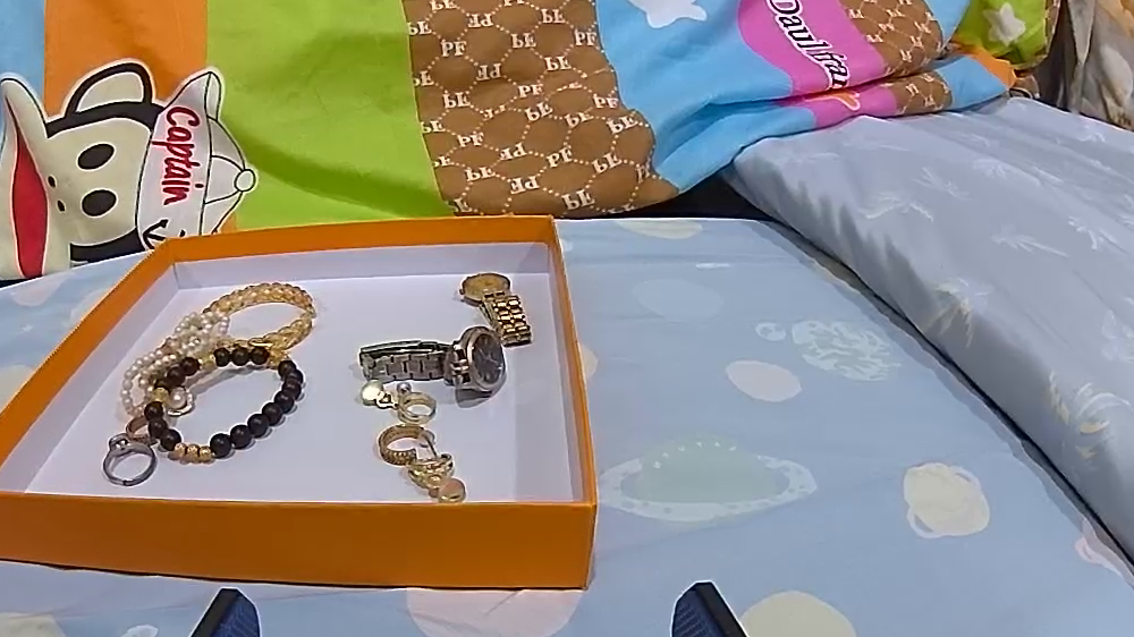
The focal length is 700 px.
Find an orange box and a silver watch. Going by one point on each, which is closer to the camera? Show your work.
Orange box: at (301, 508), depth ≈ 17.2 cm
Silver watch: at (471, 364), depth ≈ 25.8 cm
Depths: 17.2 < 25.8
Closer to the camera: orange box
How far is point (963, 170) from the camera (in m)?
0.368
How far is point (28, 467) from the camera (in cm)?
22.9
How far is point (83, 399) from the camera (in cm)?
26.7
